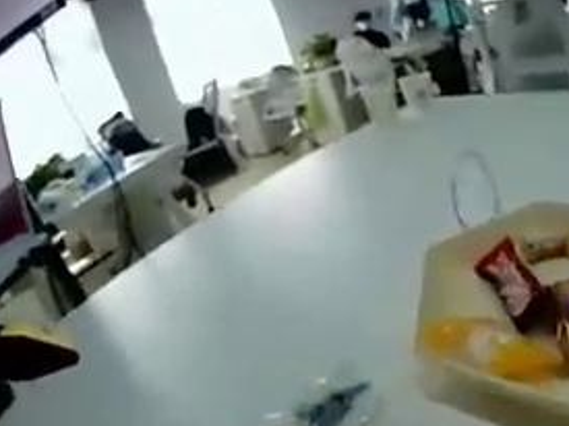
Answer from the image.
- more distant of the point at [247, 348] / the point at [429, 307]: The point at [247, 348]
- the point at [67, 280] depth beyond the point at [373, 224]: 0.322m
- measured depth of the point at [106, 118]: 4.465m
